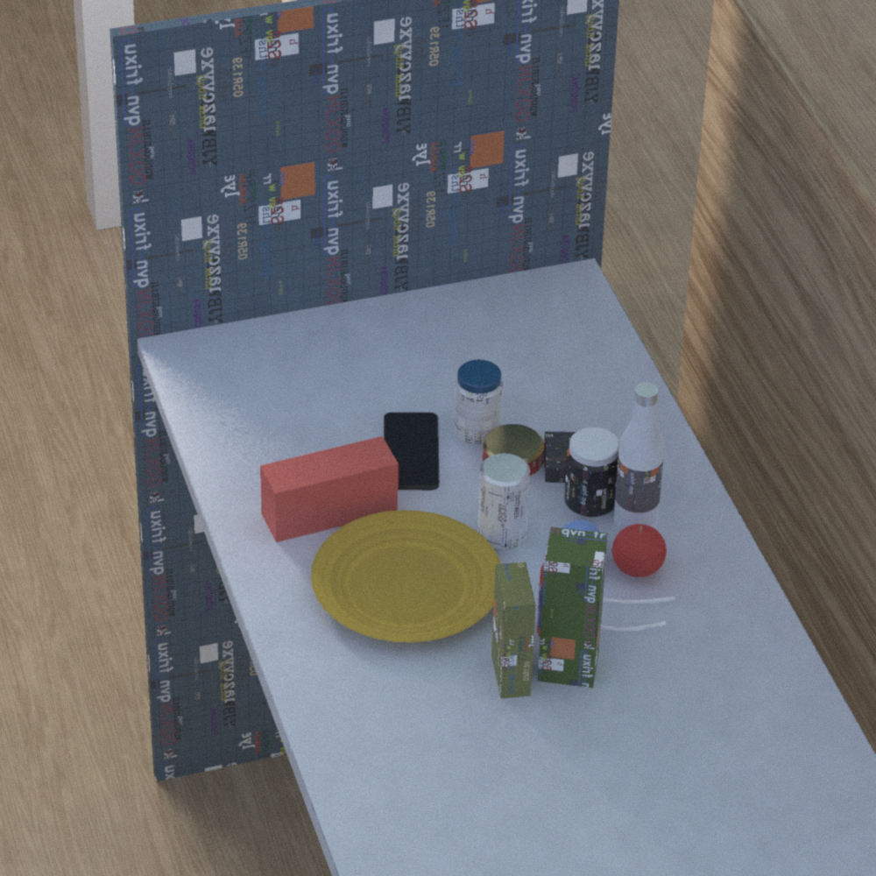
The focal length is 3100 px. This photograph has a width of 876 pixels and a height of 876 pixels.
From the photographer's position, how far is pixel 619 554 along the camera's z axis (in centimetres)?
410.0

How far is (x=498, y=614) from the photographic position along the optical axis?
3.920 meters

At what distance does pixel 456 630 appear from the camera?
13.182ft

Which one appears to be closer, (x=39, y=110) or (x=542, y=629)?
(x=542, y=629)

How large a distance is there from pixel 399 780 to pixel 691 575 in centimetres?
54.1

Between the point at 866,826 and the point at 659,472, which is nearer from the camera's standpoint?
the point at 866,826

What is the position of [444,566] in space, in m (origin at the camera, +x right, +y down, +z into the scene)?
(0.009, 0.171, 4.136)

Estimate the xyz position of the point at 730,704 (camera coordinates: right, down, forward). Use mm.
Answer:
(373, 340, 3957)

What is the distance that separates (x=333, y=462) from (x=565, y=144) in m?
0.657

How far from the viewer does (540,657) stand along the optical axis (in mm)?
3952

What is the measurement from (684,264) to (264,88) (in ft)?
6.716

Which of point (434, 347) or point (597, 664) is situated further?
point (434, 347)

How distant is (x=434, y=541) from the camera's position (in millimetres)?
4165

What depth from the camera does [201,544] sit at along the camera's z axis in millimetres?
4791

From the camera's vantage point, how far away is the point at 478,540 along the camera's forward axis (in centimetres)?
415.0

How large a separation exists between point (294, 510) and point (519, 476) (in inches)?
12.07

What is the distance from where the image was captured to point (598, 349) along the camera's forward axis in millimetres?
4495
